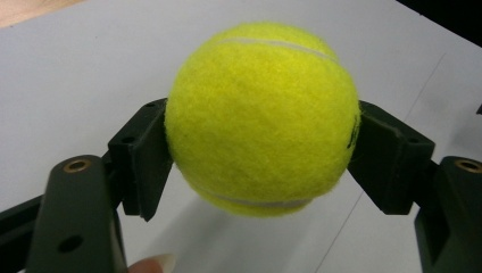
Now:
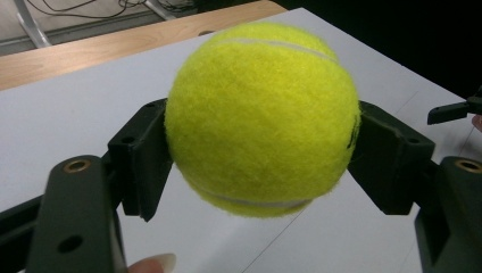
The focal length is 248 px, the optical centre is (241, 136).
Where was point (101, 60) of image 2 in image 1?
out of view
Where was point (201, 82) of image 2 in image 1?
moved
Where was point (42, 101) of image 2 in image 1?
out of view
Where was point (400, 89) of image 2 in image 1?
[421, 52]
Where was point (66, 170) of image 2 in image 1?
on the gripper
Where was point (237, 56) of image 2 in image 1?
moved
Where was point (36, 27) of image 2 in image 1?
out of view
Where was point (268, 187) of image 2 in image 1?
moved
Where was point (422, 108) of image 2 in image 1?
[453, 80]
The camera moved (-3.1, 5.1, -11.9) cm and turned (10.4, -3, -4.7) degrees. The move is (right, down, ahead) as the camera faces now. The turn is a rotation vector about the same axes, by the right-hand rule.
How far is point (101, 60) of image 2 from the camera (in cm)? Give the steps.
Same point in image 1: out of view, so can't triangulate
Depth ≈ 36.1 cm
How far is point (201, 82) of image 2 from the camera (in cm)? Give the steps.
Same point in image 1: it moved, so can't triangulate
Depth ≈ 7.7 cm
